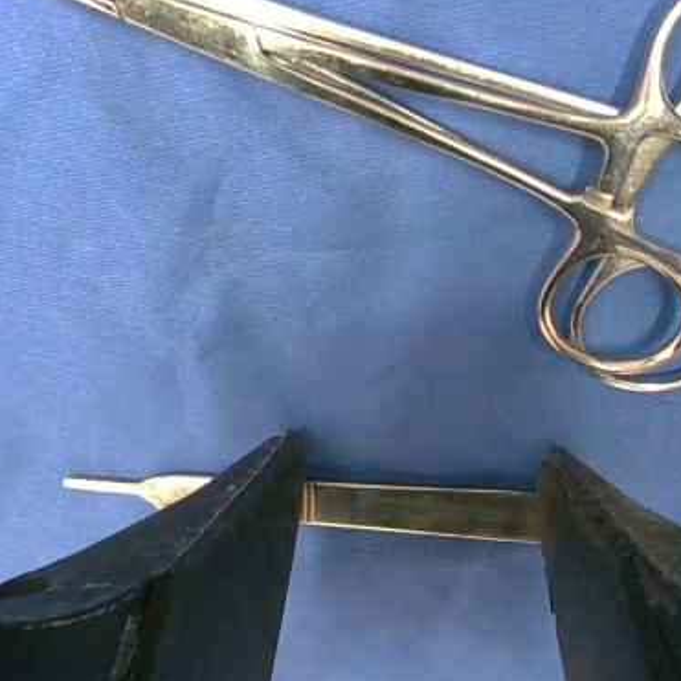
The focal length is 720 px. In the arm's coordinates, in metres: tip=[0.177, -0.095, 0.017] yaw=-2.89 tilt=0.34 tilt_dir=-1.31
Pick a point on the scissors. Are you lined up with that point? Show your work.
Scissors: pixel (331, 61)
Going straight down, the gripper lands at: (416, 461)
Error right in the image ≈ -0.011 m
Error up in the image ≈ 0.077 m
Image right, in the arm's axes = (cos(yaw), sin(yaw)) = (cos(-2.89), sin(-2.89)) = (-0.969, -0.249)
Image up, in the arm's axes = (-sin(yaw), cos(yaw)) = (0.249, -0.969)
Move = error right × image right + error up × image up = -0.011 × (-0.969, -0.249) + 0.077 × (0.249, -0.969) = (0.030, -0.072) m
New position = tip + move = (0.177, -0.095) + (0.030, -0.072) = (0.207, -0.167) m
Length of the move = √(0.030² + (-0.072)²) = 0.078 m
Lined up (within 0.02 m)? 0.078 ≥ 0.02, so no
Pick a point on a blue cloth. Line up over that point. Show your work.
Blue cloth: pixel (138, 259)
Going straight down, the gripper lands at: (416, 461)
Error right in the image ≈ -0.048 m
Error up in the image ≈ 0.044 m
Image right, in the arm's axes = (cos(yaw), sin(yaw)) = (cos(-2.89), sin(-2.89)) = (-0.969, -0.249)
Image up, in the arm's axes = (-sin(yaw), cos(yaw)) = (0.249, -0.969)
Move = error right × image right + error up × image up = -0.048 × (-0.969, -0.249) + 0.044 × (0.249, -0.969) = (0.057, -0.031) m
New position = tip + move = (0.177, -0.095) + (0.057, -0.031) = (0.234, -0.126) m
Length of the move = √(0.057² + (-0.031)²) = 0.065 m
Lined up before the move (within 0.02 m)? 0.065 ≥ 0.02, so no
